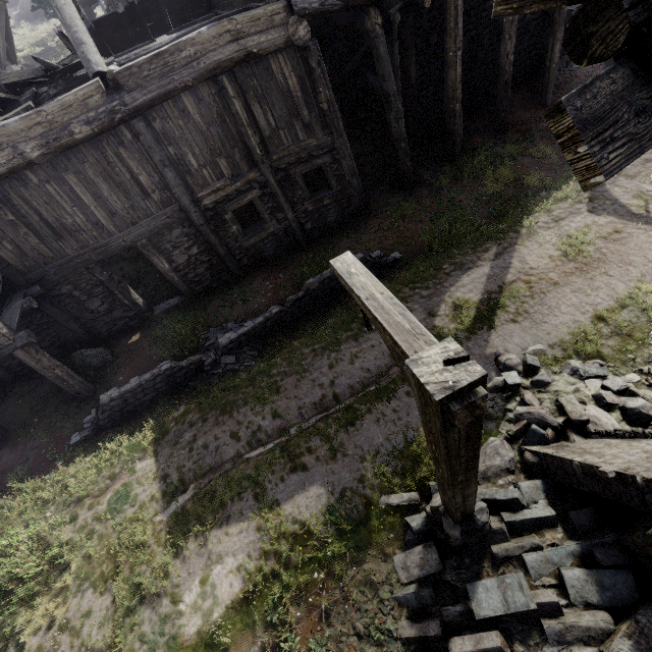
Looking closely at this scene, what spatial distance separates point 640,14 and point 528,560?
17.6 ft

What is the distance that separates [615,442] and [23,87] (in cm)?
1610

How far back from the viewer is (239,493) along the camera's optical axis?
20.3 ft

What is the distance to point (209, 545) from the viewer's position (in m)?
5.69

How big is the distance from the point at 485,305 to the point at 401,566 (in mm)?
5588

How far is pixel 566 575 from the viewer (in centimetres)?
398

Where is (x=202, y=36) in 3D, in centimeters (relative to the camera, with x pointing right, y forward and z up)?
(-280, 739, 657)

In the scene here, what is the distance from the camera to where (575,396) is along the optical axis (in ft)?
18.7

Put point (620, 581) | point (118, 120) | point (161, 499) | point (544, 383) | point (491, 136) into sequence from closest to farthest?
point (620, 581) < point (544, 383) < point (161, 499) < point (118, 120) < point (491, 136)

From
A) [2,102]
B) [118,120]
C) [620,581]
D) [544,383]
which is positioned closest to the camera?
[620,581]

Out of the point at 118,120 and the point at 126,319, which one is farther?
the point at 126,319

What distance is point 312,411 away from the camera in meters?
7.00

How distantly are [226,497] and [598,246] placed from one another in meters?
10.2

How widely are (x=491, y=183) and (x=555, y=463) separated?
30.8 ft

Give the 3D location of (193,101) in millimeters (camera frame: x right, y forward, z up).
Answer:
(-3255, 7980, 5499)

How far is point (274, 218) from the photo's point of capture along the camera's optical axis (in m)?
10.5

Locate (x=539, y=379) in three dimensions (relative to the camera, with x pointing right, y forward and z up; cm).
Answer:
(394, 602, -99)

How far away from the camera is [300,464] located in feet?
20.6

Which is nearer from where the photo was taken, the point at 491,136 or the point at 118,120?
the point at 118,120

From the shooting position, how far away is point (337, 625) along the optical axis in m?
4.73

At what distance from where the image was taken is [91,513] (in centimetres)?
657

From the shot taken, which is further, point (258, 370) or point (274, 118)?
point (274, 118)

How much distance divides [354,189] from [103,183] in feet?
23.7
